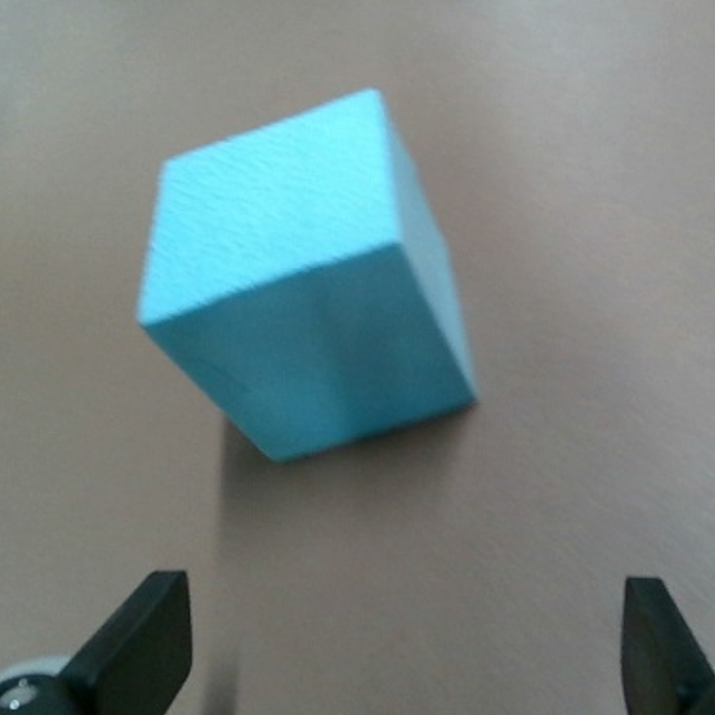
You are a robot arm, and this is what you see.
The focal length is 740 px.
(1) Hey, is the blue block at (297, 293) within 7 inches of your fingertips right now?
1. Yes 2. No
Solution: 1.
